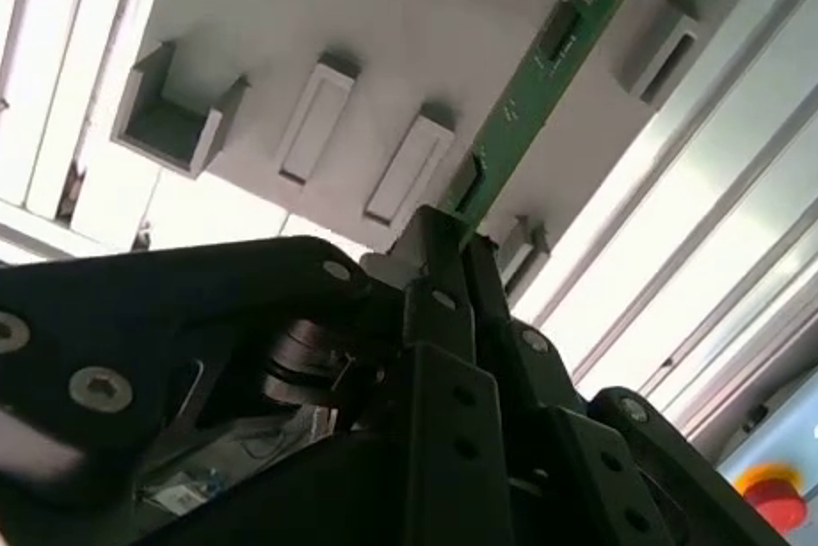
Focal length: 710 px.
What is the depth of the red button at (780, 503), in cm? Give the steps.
True size ≈ 2.8 cm
Opposite edges: (760, 482), (801, 524)
Apparent size = √((801 − 760)² + (524 − 482)²) = 59 px
Depth = focal length × true size ÷ apparent size = 710 × 2.8 ÷ 59 = 33.7 cm
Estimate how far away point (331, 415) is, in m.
0.116
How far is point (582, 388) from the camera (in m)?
0.398
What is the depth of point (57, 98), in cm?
32.0
